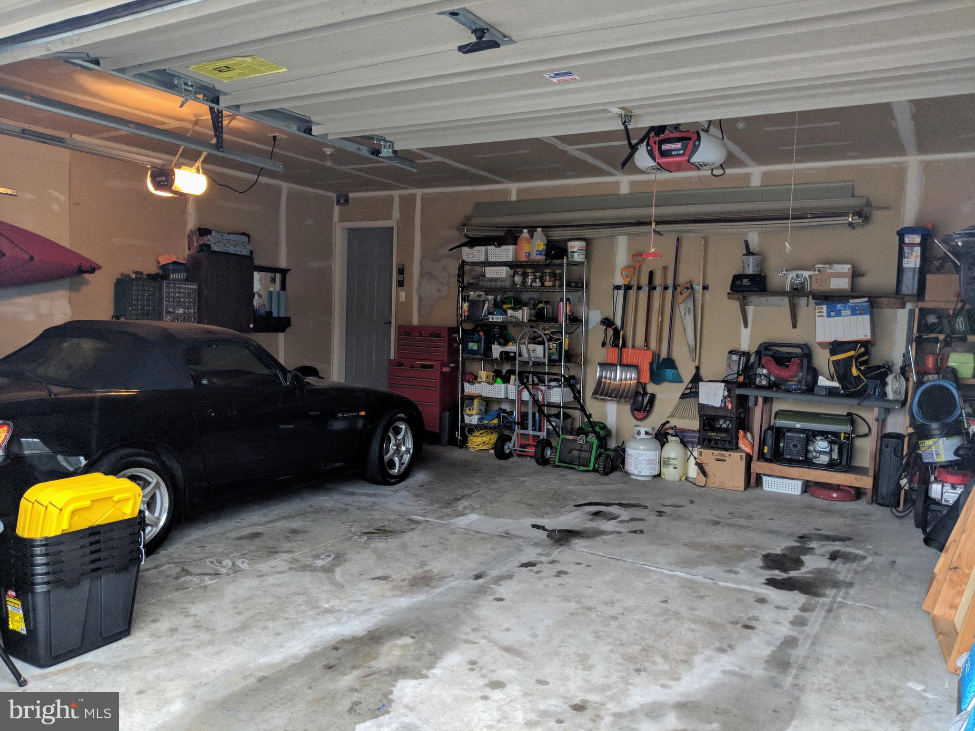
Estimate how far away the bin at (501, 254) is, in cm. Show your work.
Opposite edges: (486, 253), (516, 253)
Physical size ≈ 30.4 cm
Size in pixels = 516 − 486 = 30 px
Focal length ≈ 760 px
Distance = focal length × physical size ÷ size in pixels = 760 × 30.4 ÷ 30 = 770.1 cm
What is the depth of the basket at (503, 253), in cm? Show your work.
Opposite edges: (486, 253), (516, 253)
Physical size ≈ 30.4 cm
Size in pixels = 516 − 486 = 30 px
Distance = focal length × physical size ÷ size in pixels = 760 × 30.4 ÷ 30 = 770.1 cm
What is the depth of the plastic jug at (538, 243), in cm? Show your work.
Opposite edges: (539, 227), (537, 259)
Physical size ≈ 32.0 cm
Size in pixels = √((539 − 537)² + (259 − 227)²) = 32 px
Distance = focal length × physical size ÷ size in pixels = 760 × 32.0 ÷ 32 = 760.0 cm
